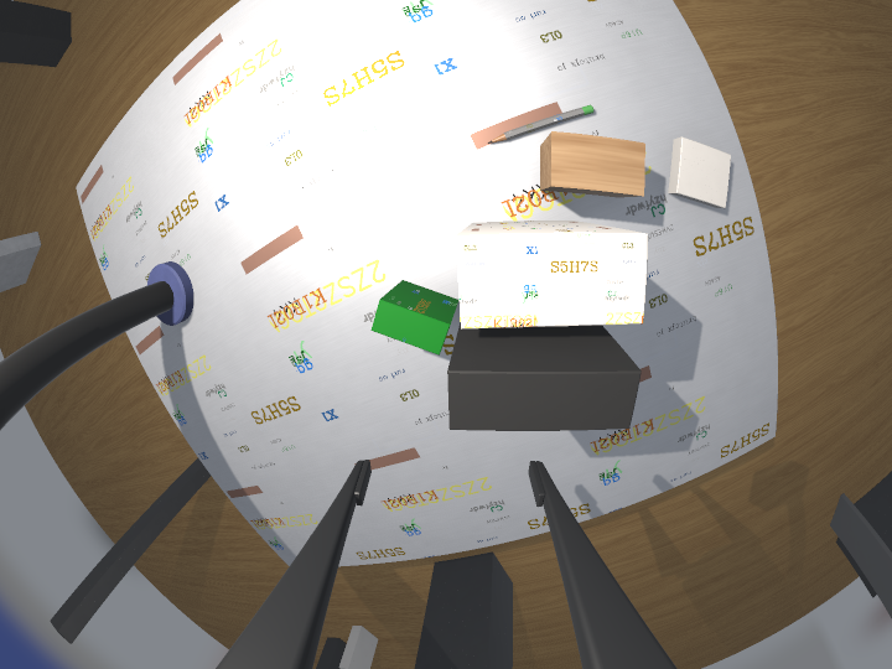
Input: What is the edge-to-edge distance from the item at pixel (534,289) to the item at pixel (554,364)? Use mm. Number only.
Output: 10
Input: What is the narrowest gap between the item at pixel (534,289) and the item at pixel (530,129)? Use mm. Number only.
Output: 79
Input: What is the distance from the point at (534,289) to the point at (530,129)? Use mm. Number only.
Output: 220
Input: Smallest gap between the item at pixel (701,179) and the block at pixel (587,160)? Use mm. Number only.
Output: 58
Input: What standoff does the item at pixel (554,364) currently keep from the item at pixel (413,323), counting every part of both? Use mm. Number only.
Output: 13
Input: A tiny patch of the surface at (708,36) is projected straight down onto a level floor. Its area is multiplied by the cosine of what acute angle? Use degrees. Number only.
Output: 0
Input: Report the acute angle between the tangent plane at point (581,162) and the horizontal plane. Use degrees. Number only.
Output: 0
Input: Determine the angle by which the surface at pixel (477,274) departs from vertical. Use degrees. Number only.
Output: 90
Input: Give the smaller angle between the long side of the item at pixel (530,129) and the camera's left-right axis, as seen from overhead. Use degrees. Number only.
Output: 23
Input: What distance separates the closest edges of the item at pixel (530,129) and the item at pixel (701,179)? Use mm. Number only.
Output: 93
